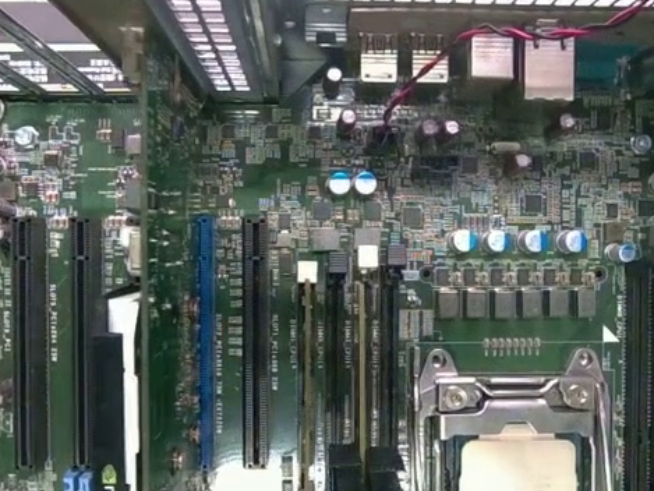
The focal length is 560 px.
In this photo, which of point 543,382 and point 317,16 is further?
point 543,382

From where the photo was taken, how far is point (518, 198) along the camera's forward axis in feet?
0.68

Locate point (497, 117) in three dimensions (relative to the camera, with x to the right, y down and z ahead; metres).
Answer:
(0.064, -0.048, 0.207)

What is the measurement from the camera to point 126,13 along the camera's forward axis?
0.13 meters

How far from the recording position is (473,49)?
7.08 inches

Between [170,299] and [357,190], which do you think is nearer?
[170,299]

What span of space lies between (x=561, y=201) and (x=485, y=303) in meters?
0.05

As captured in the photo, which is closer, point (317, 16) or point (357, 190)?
point (317, 16)

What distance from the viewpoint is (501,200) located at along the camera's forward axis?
20.8 centimetres

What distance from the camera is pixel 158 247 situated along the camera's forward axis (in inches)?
5.49

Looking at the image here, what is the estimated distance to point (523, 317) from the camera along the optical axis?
20.2 centimetres

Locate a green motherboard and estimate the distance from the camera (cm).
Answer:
(441, 194), 20.7 cm

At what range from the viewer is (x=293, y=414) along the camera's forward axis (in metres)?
0.20

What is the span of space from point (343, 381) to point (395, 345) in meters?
0.02

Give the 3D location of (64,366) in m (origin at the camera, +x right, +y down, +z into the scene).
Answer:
(-0.096, 0.044, 0.201)

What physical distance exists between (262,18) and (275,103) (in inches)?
2.69

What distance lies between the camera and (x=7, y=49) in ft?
0.51

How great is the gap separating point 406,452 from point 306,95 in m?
0.14
